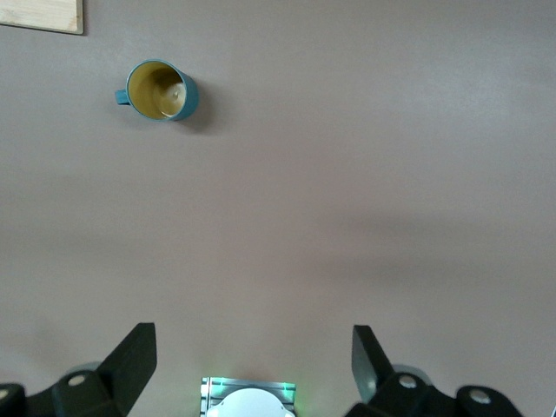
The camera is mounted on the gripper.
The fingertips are 44 centimeters off the table.
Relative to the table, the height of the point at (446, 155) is 0 centimeters.
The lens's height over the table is 58 centimeters.
